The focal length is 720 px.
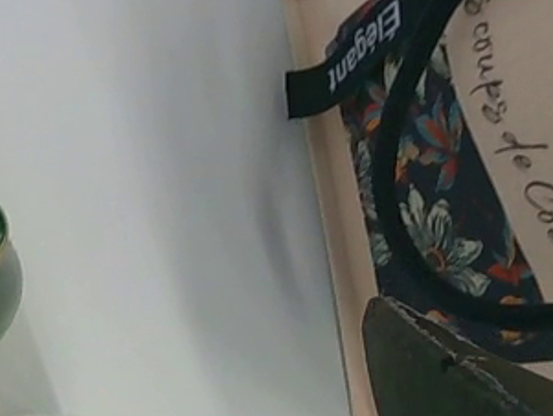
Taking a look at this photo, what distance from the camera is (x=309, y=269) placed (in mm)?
489

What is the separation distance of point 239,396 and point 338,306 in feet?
0.304

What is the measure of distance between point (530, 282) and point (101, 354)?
0.760 feet

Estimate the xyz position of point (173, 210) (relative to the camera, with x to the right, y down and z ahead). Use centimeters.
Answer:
(-6.6, 0.2, 45.3)

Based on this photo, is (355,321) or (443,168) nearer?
(443,168)

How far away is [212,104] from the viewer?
0.487m

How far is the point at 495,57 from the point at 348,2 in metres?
0.157

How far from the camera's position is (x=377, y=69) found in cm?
44.4

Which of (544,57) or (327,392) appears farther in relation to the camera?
(327,392)

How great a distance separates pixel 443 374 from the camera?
0.364 ft

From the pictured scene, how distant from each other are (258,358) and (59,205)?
15.7 centimetres

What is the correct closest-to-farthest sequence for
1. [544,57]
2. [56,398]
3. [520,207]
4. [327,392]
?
1. [544,57]
2. [520,207]
3. [56,398]
4. [327,392]

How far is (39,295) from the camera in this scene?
0.399m

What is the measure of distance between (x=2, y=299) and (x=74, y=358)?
129 mm

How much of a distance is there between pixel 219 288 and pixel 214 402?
0.071 metres

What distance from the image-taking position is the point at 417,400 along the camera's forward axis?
122 millimetres

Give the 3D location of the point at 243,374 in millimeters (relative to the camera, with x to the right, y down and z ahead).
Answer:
(-21, 104, 447)

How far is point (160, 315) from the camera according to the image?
43.1 cm

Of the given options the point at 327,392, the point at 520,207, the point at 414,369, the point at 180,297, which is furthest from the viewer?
the point at 327,392

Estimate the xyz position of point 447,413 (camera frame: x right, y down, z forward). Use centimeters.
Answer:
(2.5, 3.0, 11.0)

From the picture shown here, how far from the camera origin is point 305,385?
1.528 feet

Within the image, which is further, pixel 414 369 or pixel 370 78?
pixel 370 78

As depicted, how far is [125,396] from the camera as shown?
0.408m
